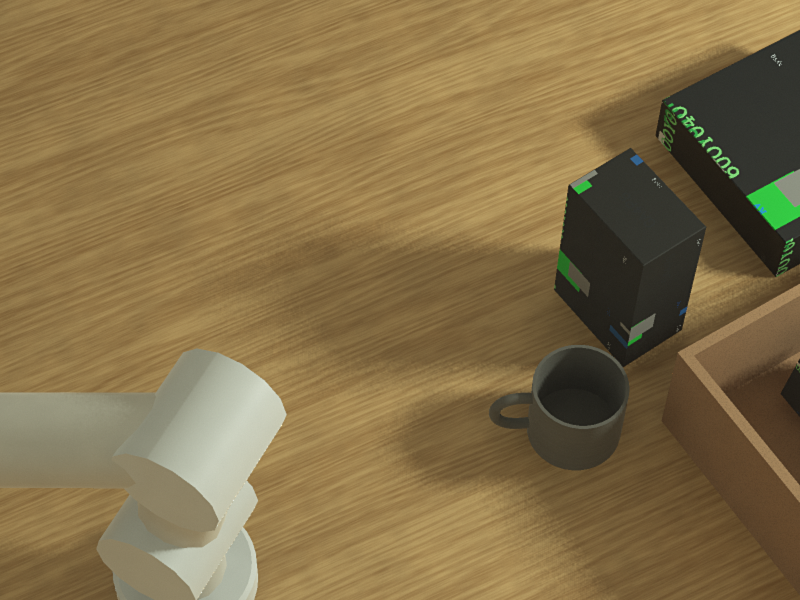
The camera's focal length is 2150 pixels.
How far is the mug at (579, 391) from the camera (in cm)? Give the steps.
Real size ≈ 10.8 cm
Edges: (536, 451), (607, 353)
Size in the image = √((607 - 536)² + (451 - 353)²) = 121 px
Distance = focal length × real size / size in the image = 2150 × 10.8 / 121 = 191.9 cm
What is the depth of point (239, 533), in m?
1.835
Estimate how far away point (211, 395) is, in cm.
157.0
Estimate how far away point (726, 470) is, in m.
1.863
